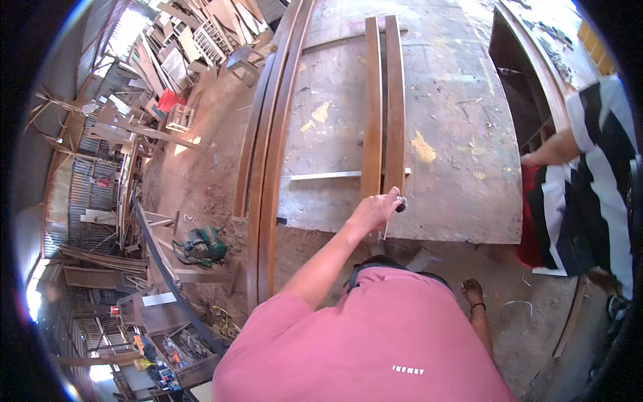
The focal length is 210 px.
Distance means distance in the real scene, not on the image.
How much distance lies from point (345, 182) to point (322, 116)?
299 mm

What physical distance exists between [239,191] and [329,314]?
2.402ft

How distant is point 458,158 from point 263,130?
0.78 metres

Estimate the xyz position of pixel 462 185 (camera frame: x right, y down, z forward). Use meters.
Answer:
(0.424, -0.069, 0.558)

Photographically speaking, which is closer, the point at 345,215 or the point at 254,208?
the point at 345,215

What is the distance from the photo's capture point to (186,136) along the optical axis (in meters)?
2.87

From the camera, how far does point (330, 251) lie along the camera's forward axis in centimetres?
46.1

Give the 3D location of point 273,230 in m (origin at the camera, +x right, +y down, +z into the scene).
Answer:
(-0.219, 0.089, 0.774)

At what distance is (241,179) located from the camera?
0.86m

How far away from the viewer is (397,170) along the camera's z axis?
24.03 inches

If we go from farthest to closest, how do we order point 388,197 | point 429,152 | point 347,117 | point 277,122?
point 277,122
point 347,117
point 429,152
point 388,197

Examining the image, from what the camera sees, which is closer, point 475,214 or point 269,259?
point 475,214

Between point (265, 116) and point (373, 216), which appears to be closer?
point (373, 216)

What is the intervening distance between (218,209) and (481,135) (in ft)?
7.74

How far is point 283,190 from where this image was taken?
817mm

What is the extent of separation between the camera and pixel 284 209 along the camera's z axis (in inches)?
31.69

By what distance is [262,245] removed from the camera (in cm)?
77.4

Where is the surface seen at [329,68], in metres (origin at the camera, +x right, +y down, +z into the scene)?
(-0.002, -0.639, 0.791)

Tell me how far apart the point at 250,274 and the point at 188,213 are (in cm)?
231.8

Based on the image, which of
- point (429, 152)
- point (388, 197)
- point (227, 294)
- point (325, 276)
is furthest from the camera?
point (227, 294)

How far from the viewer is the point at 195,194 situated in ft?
7.70

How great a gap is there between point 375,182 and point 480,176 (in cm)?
36.2

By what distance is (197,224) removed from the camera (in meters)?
2.23
